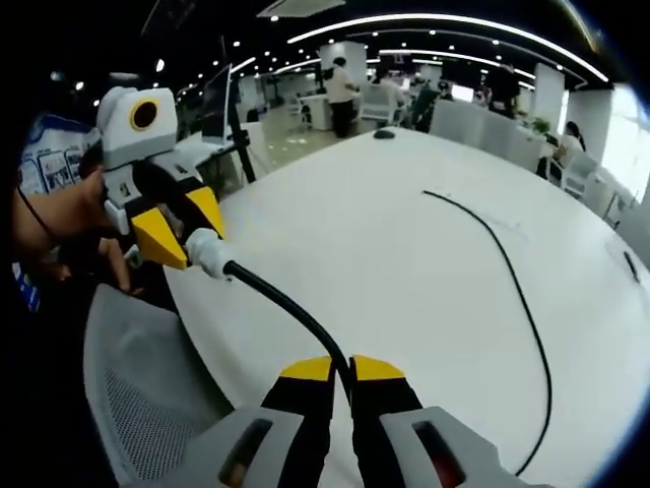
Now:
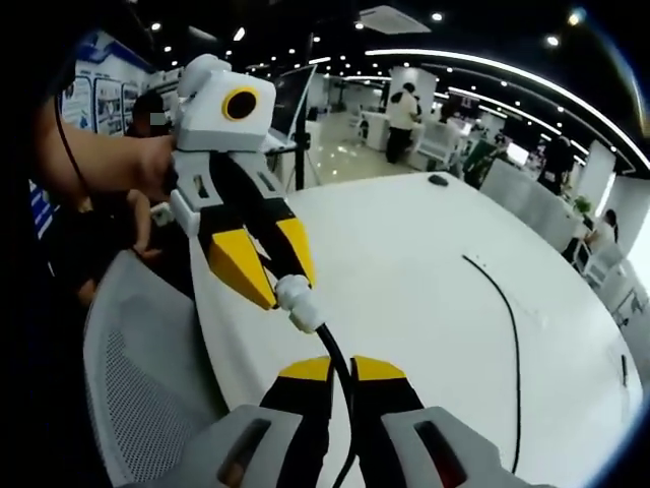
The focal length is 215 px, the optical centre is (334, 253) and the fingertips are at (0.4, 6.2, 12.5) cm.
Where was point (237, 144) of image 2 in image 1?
[152, 149]
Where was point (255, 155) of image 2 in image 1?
[172, 153]
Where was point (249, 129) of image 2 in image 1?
[158, 132]
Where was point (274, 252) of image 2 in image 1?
[186, 218]
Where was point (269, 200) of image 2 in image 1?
[182, 181]
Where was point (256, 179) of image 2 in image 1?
[171, 170]
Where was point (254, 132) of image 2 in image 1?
[163, 133]
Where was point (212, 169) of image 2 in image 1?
[134, 174]
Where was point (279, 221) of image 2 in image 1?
[188, 192]
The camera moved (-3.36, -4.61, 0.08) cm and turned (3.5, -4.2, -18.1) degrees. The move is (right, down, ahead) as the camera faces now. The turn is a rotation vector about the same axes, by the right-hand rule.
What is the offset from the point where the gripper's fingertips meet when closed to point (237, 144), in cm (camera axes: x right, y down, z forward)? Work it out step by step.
In image 1: (152, 149)
Lens distortion: too large to triangulate
Depth by eye ≈ 13.8 cm
Right of the camera ≈ -7.5 cm
Down from the camera ≈ -8.3 cm
Offset = (right, down, depth) − fingertips = (-7.5, -8.3, 13.8) − (0.4, 6.2, 12.5) = (-7.9, -14.5, 1.3) cm
Between the fingers? no
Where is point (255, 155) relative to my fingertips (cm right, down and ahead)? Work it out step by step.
In image 1: (172, 153)
Lens distortion: too large to triangulate
Depth by eye ≈ 15.7 cm
Right of the camera ≈ -6.6 cm
Down from the camera ≈ -8.2 cm
Offset = (right, down, depth) − fingertips = (-6.6, -8.2, 15.7) − (0.4, 6.2, 12.5) = (-7.0, -14.4, 3.2) cm
Between the fingers? no
